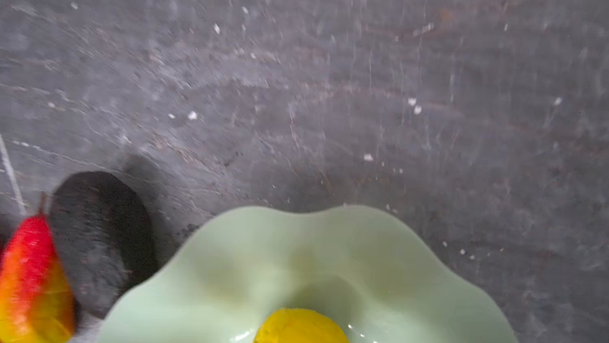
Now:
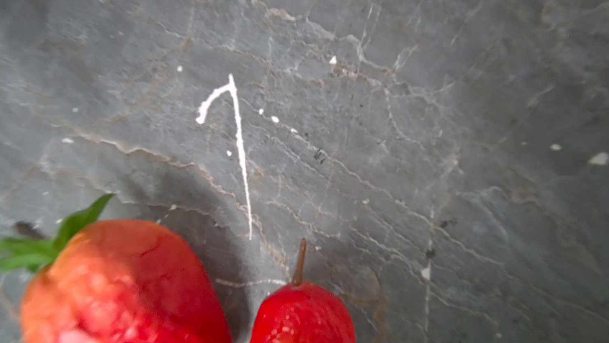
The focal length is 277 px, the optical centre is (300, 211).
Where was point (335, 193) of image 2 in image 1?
[49, 163]
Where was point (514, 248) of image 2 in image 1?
[151, 159]
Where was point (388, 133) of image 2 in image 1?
[70, 121]
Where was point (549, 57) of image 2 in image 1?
[141, 58]
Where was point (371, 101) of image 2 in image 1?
[57, 107]
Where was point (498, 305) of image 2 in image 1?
[151, 192]
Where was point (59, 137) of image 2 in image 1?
out of view
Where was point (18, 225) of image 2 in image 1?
out of view
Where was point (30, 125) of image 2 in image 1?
out of view
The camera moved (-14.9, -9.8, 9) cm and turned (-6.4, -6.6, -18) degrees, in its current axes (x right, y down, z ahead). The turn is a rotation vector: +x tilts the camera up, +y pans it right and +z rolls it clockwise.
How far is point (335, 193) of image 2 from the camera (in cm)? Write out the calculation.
Match in image 1: (49, 163)
Lens distortion: small
Corrected for the turn = (49, 163) rotated by (6.4, 6.6, 18) degrees = (123, 69)
Shift in x = 123 − 335 = -212 px
Pixels from centre = 123 − 300 = -177 px
Depth = (focal length × move right − pixels from centre × move ahead) / shift = (277 × (-14.9) − (-177) × 9) / (-212) = (-4127.3 − (-1593)) / (-212) = -2534.3 / (-212) = 12.0 cm
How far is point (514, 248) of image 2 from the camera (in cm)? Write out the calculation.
Match in image 1: (151, 159)
Lens distortion: small
Corrected for the turn = (151, 159) rotated by (6.4, 6.6, 18) degrees = (212, 91)
Shift in x = 212 − 514 = -302 px
Pixels from centre = 212 − 300 = -88 px
Depth = (focal length × move right − pixels from centre × move ahead) / shift = (277 × (-14.9) − (-88) × 9) / (-302) = (-4127.3 − (-792)) / (-302) = -3335.3 / (-302) = 11.0 cm
